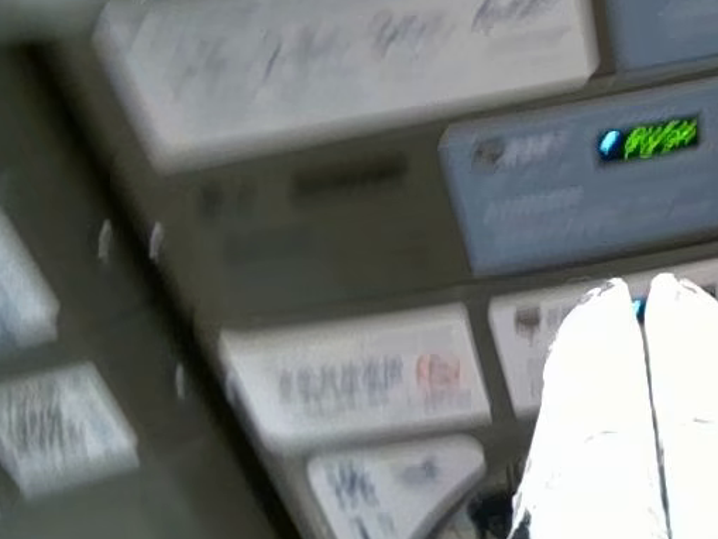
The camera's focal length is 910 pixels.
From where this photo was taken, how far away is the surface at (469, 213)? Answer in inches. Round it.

Roughly 24 in

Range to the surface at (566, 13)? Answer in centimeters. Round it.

Roughly 54 cm

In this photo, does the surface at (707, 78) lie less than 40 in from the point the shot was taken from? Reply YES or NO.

YES

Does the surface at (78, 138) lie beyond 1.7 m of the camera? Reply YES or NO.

NO

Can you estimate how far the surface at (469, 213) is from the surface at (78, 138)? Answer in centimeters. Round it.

Roughly 28 cm

